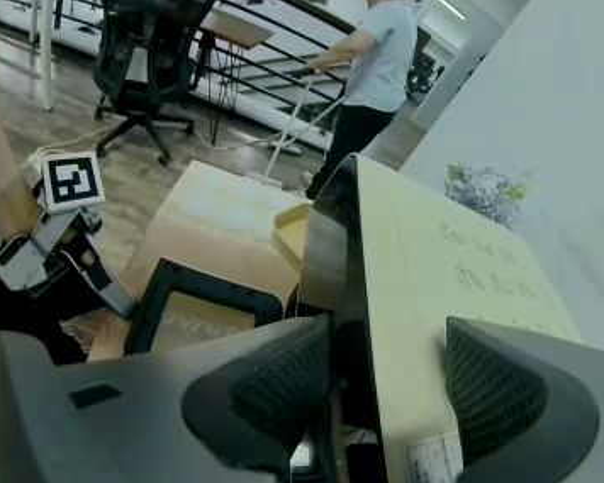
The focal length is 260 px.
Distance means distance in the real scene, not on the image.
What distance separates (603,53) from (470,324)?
2.071 feet

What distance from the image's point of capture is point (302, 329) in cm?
10.7

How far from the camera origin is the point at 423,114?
3.61 metres

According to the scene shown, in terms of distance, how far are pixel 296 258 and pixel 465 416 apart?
0.34 meters

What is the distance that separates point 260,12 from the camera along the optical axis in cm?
166.7

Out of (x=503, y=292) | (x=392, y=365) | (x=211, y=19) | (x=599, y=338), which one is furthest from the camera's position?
(x=211, y=19)

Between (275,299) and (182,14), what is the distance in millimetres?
1229

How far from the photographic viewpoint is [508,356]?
62mm

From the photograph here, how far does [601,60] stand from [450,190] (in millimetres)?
450

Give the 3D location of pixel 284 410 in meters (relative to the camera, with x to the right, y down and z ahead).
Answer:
(-0.010, 0.062, 0.092)

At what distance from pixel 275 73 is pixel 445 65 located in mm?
3050

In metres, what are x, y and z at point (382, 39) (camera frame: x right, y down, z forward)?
(0.289, -0.858, 0.849)

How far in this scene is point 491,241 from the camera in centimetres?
16.3

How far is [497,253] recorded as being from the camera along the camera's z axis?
6.16 inches

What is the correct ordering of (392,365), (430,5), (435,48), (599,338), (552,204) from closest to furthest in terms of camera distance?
(392,365)
(599,338)
(552,204)
(430,5)
(435,48)

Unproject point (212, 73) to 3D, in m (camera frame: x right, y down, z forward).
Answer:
(-0.779, -1.254, 1.817)

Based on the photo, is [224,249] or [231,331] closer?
[231,331]

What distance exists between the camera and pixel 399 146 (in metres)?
2.89

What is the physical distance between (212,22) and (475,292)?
5.569 feet

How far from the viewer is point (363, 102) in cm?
103.4

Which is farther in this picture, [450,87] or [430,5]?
[450,87]

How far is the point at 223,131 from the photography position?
6.059ft

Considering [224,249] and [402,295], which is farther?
[224,249]
